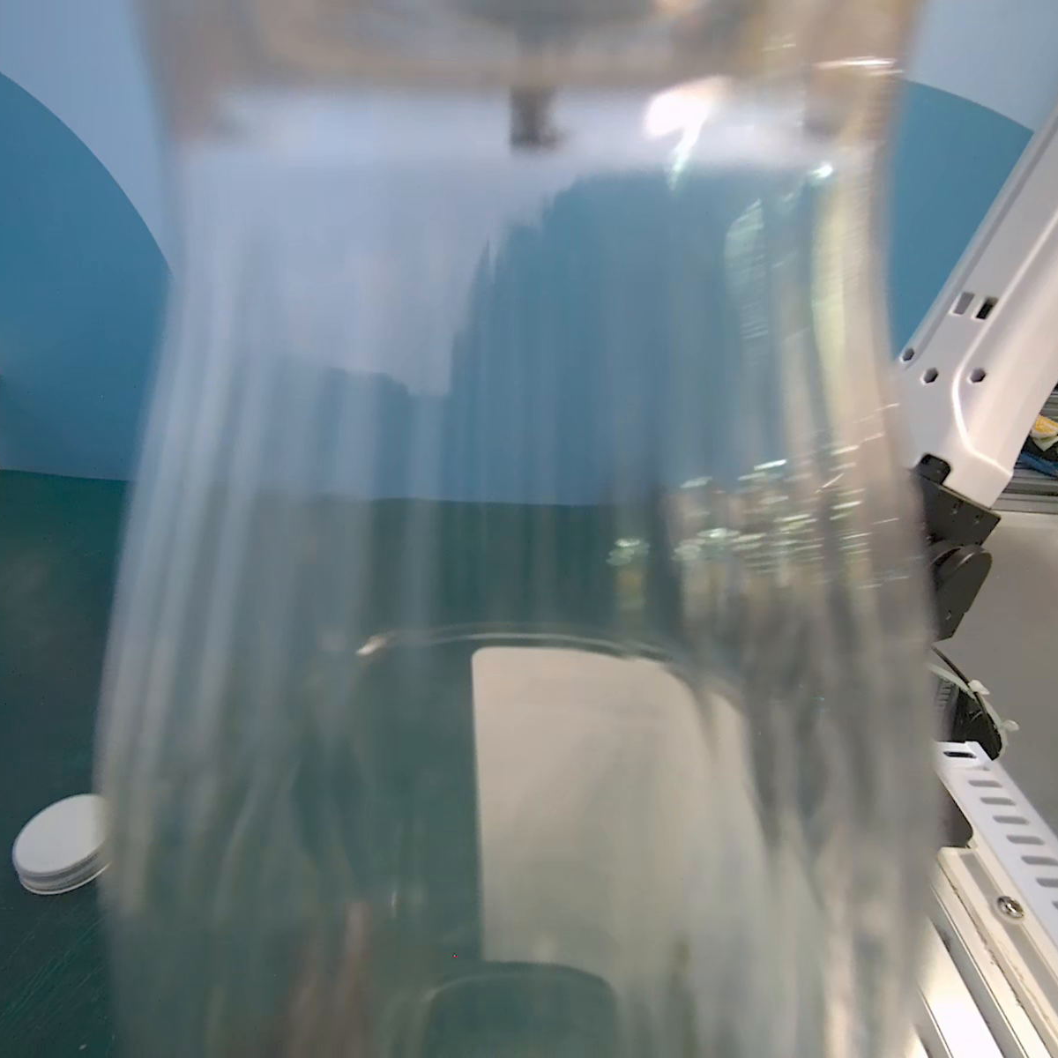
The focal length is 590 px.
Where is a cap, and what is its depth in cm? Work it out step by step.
Location: (57, 861)
Edge pixels: (58, 802), (59, 893)
Span in the image = √((59 - 58)² + (893 - 802)²) = 91 px
True span ≈ 3.7 cm
Distance from the camera = focal length × true span / span in the image = 590 × 3.7 / 91 = 24.0 cm
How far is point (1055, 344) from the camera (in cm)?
24.1
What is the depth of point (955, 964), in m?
0.248
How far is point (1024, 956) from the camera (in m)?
0.251
